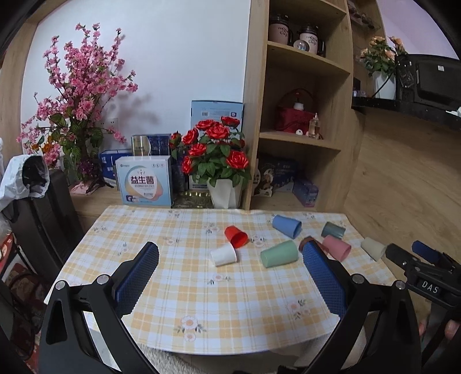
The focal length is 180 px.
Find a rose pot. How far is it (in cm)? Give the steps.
Pixel: (224, 195)
Edge pixels: (210, 194), (241, 194)
Size in pixels = 241 - 210 = 31 px
Real size ≈ 12.8 cm
Depth = focal length · real size / size in pixels = 180 · 12.8 / 31 = 74.3 cm
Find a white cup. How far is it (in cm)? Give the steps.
Pixel: (224, 255)
Edge pixels: (212, 260), (235, 251)
Size in pixels = √((235 - 212)² + (260 - 251)²) = 25 px
Real size ≈ 6.7 cm
Depth = focal length · real size / size in pixels = 180 · 6.7 / 25 = 48.2 cm
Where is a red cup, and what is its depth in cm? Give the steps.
Pixel: (237, 238)
Edge pixels: (229, 226), (243, 245)
Size in pixels = √((243 - 229)² + (245 - 226)²) = 24 px
Real size ≈ 8.0 cm
Depth = focal length · real size / size in pixels = 180 · 8.0 / 24 = 60.0 cm
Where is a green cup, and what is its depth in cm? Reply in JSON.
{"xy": [284, 253], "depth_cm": 47.4}
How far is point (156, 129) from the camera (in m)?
0.908
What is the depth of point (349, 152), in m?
0.664
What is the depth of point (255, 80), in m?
0.583
